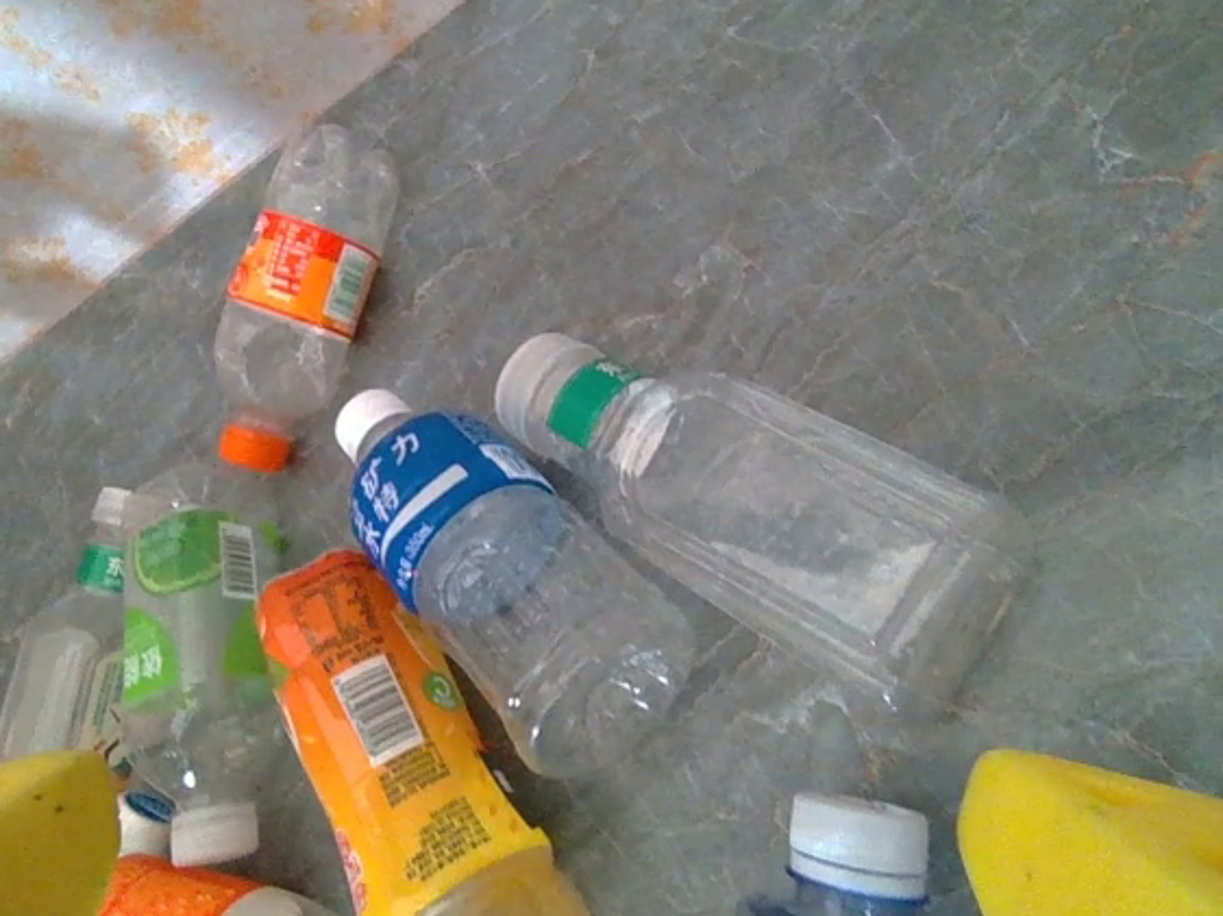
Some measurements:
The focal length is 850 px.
Cutting a strip off one side of this photo to lose the blue-labelled bottle located at (562, 634) but keep the white-capped bottle located at (834, 542), which side should I cut, left or right?
A. right B. left
-> B
Turn this photo 90° to the right: does the white-capped bottle located at (834, 542) end up above or below the blue-labelled bottle located at (562, 634)?
A. above B. below
-> B
